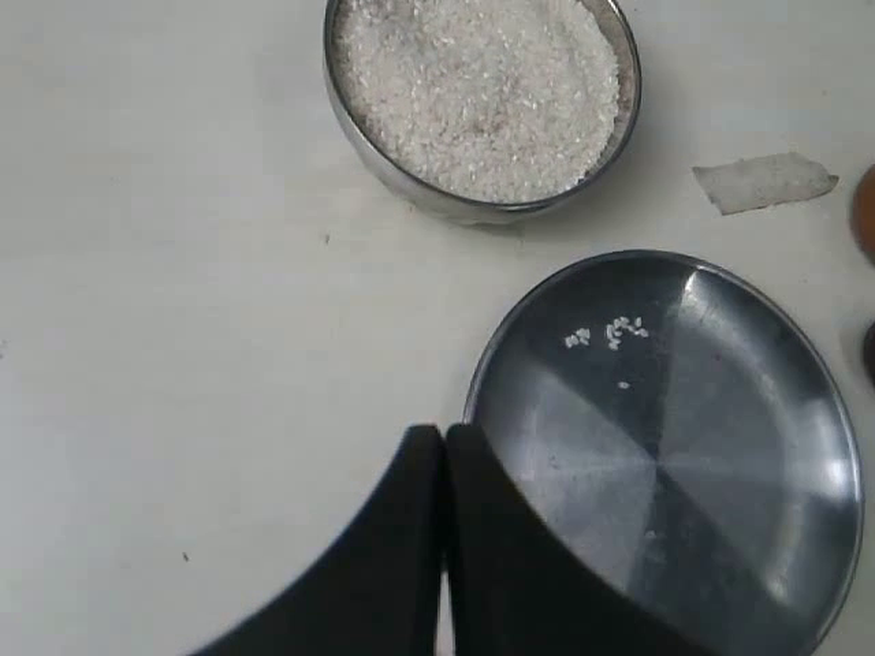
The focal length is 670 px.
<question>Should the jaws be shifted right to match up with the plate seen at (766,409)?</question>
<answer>yep</answer>
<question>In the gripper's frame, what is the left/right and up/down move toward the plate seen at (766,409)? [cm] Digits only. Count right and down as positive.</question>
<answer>(16.3, 9.9)</answer>
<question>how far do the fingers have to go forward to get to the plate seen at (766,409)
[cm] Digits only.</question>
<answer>19.7</answer>
